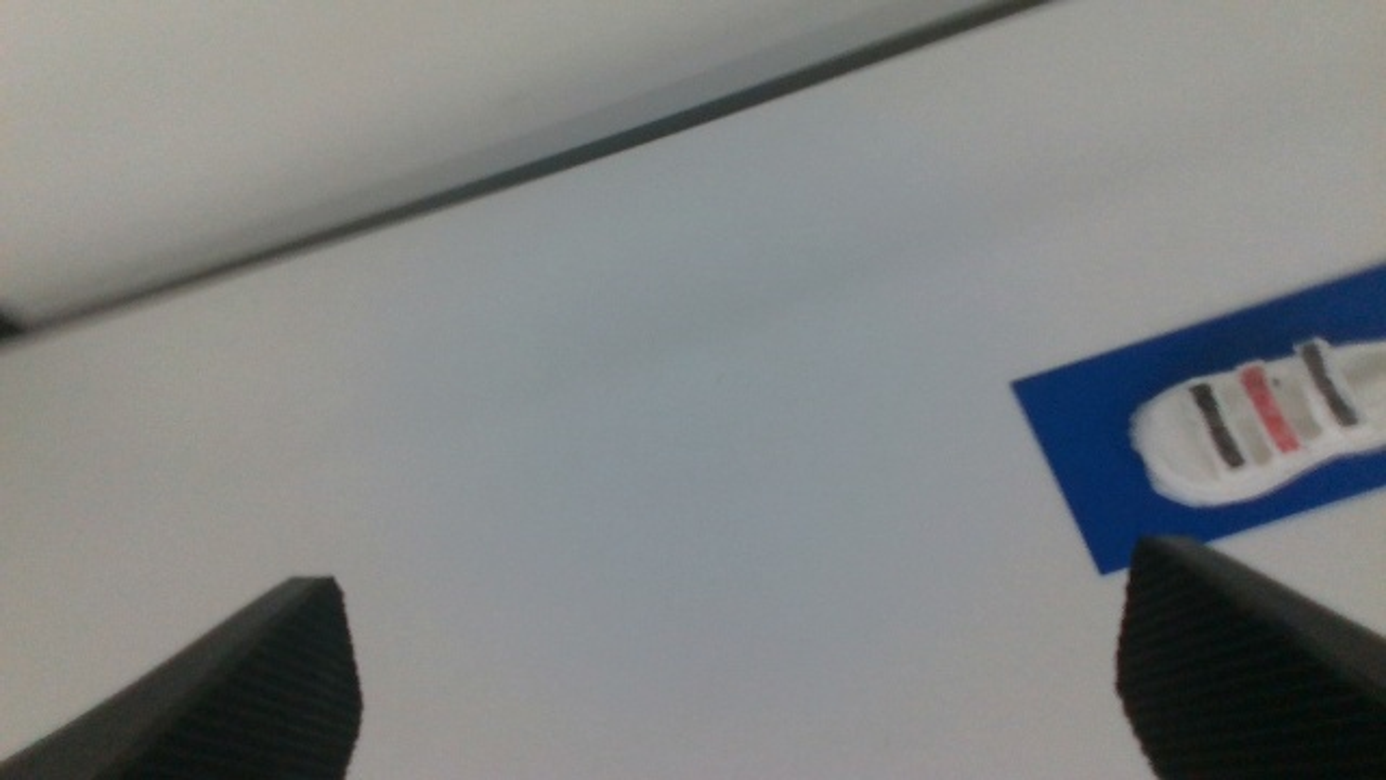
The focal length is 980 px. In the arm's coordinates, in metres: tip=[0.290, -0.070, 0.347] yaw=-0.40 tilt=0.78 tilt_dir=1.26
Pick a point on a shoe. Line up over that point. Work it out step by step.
Shoe: pixel (1270, 423)
Spot straight below the gripper: (794, 754)
Error right in the picture ≈ 0.217 m
Error up in the picture ≈ 0.124 m
Picture right, in the arm's axes = (cos(yaw), sin(yaw)) = (cos(-0.40), sin(-0.40)) = (0.921, -0.389)
Picture up, in the arm's axes = (-sin(yaw), cos(yaw)) = (0.389, 0.921)
Move = error right * picture right + error up * picture up = 0.217 * (0.921, -0.389) + 0.124 * (0.389, 0.921) = (0.248, 0.030) m
Goal = tip + move = (0.290, -0.070) + (0.248, 0.030) = (0.538, -0.040) m
Length of the move = sqrt(0.248^2 + 0.030^2) = 0.250 m
Lined up before the move (within 0.02 m)? 0.250 >= 0.02, so no
